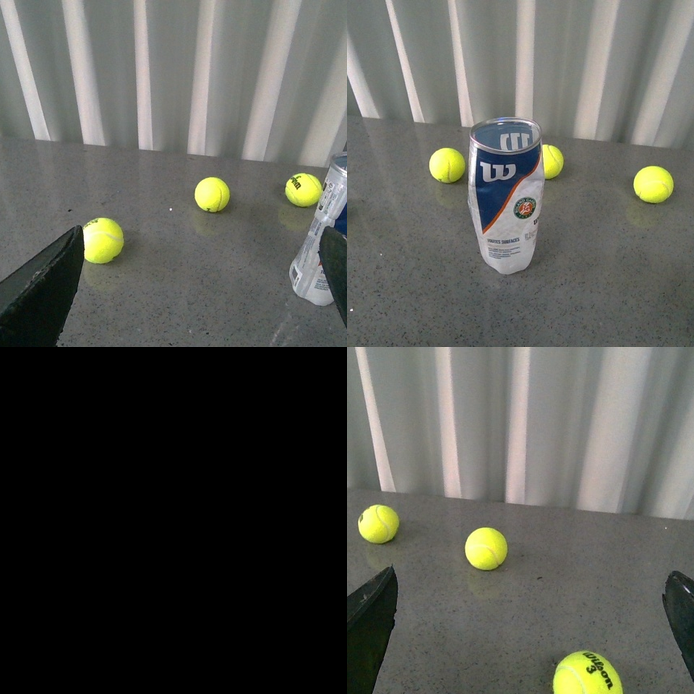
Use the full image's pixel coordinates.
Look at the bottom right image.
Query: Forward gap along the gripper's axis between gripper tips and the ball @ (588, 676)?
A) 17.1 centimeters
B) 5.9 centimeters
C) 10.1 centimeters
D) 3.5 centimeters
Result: C
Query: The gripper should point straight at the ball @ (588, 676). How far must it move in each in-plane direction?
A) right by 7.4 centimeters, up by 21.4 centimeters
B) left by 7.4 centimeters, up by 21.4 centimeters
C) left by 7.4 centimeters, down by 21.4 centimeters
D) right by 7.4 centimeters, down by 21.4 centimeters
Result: D
